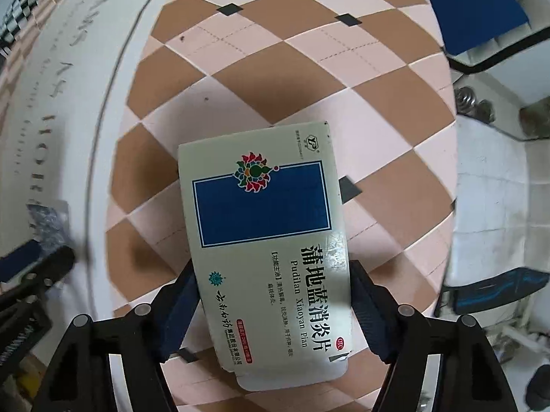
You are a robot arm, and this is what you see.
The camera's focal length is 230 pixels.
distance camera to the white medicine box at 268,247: 0.091 meters
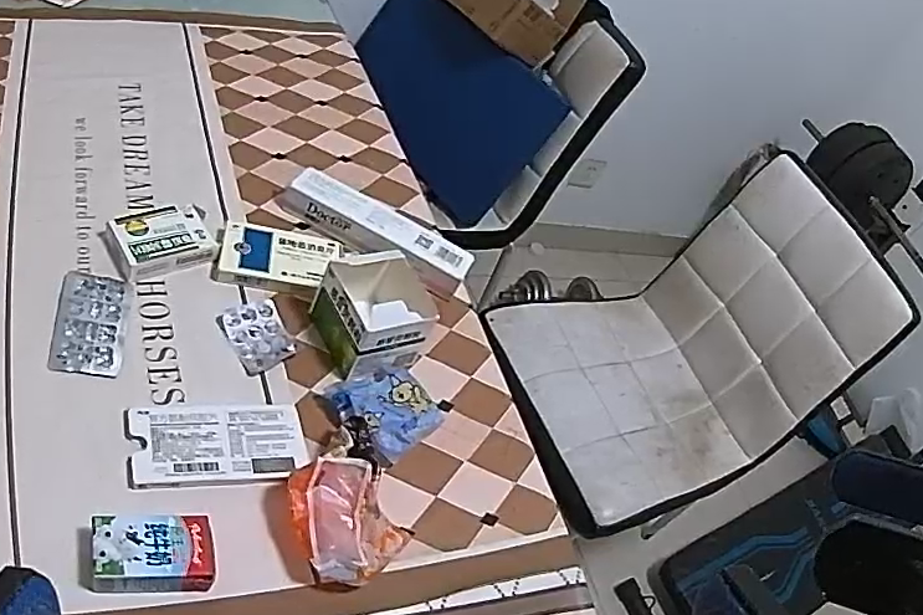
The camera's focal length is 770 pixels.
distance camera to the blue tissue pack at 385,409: 0.645 meters
